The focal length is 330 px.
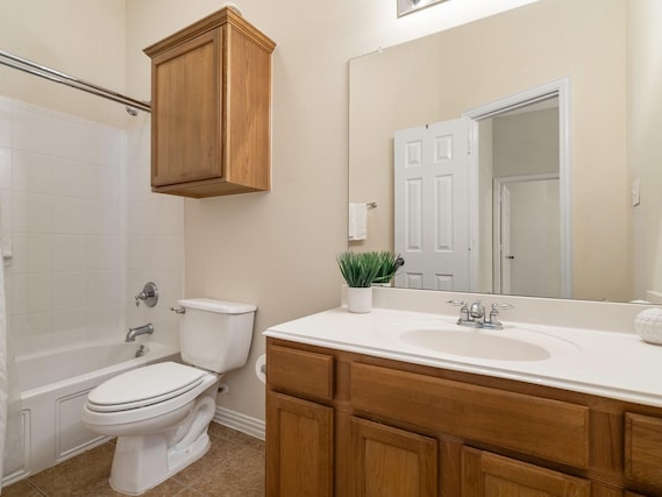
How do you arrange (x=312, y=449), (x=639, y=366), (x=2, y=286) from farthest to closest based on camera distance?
(x=2, y=286)
(x=312, y=449)
(x=639, y=366)

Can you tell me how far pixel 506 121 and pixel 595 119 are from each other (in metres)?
0.26

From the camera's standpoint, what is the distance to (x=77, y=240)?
2.23m

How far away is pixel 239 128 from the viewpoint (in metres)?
1.58

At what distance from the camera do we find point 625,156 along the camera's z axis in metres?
1.01

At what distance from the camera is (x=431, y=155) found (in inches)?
52.9

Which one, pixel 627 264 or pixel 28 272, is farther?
pixel 28 272

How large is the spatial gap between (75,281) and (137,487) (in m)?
1.41

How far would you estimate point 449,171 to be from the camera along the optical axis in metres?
1.31

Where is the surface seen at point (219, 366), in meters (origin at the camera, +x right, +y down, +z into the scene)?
(-0.56, 0.60, 1.71)

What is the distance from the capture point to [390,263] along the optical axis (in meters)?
1.39

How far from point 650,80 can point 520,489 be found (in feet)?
4.03

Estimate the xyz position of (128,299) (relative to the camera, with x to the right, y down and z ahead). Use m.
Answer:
(-1.46, 0.37, 2.46)

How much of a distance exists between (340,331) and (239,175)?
36.8 inches

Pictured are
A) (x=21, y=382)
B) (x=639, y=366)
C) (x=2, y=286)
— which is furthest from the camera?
(x=21, y=382)

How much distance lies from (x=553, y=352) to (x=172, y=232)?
2.13 metres

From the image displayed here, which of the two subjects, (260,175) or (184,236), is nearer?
(260,175)

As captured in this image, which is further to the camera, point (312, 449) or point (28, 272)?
point (28, 272)

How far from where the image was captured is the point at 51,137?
83.5 inches

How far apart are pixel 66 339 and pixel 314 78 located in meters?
2.20

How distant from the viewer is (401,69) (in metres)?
1.40

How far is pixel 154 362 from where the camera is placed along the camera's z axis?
1949 mm

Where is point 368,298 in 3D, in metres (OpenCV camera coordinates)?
(0.15, 0.20, 1.34)
